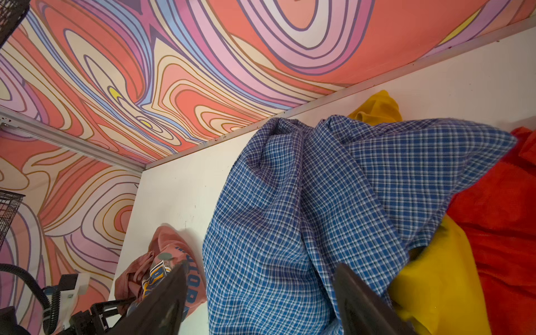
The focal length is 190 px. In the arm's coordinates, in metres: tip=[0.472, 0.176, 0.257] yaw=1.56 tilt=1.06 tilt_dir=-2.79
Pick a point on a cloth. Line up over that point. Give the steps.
Cloth: pixel (334, 193)
Going straight down, the gripper lands at: (315, 272)
Error right in the image ≈ 0.027 m
Error up in the image ≈ 0.067 m
Image right, in the arm's axes = (cos(yaw), sin(yaw)) = (cos(1.56), sin(1.56)) = (0.011, 1.000)
Image up, in the arm's axes = (-sin(yaw), cos(yaw)) = (-1.000, 0.011)
Move = error right · image right + error up · image up = 0.027 · (0.011, 1.000) + 0.067 · (-1.000, 0.011) = (-0.067, 0.028) m
Target = tip + move = (0.472, 0.176) + (-0.067, 0.028) = (0.405, 0.204) m
Distance to move = √((-0.067)² + 0.028²) = 0.073 m
Lined up before the move (within 0.02 m)? 0.073 ≥ 0.02, so no
